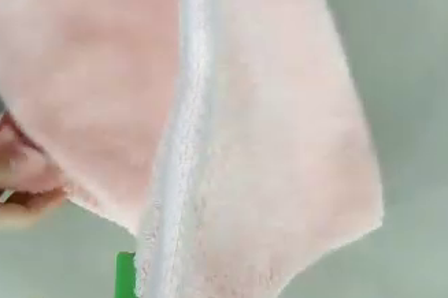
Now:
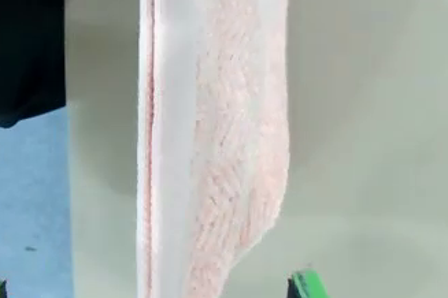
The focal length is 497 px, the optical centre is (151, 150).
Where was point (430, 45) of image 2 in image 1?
[366, 18]
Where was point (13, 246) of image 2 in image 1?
out of view
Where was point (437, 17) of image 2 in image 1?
out of view
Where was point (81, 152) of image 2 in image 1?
out of view
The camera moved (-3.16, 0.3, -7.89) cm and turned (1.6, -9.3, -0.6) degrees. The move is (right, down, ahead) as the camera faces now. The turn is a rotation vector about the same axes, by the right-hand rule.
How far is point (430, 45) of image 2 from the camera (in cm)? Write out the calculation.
Match in image 1: (366, 18)
Lens distortion: too large to triangulate
Estimated depth ≈ 47.4 cm
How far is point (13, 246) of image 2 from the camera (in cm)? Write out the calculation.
Match in image 1: out of view, so can't triangulate
Estimated depth ≈ 182.7 cm
